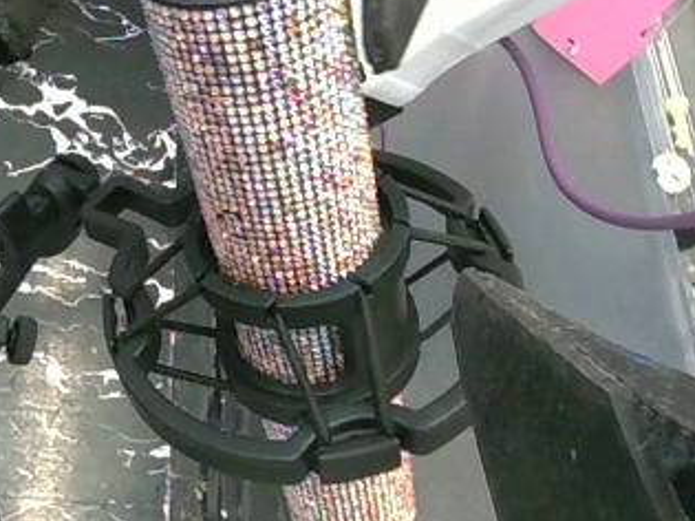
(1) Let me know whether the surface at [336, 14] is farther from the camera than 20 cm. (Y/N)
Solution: N
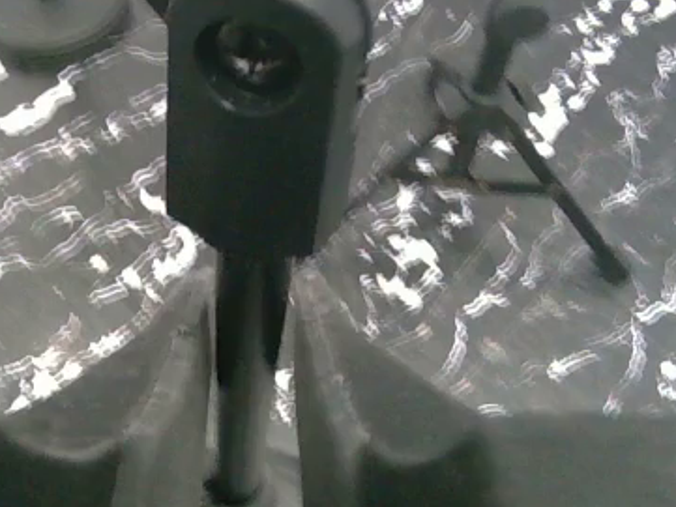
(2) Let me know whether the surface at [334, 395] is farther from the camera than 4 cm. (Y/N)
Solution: Y
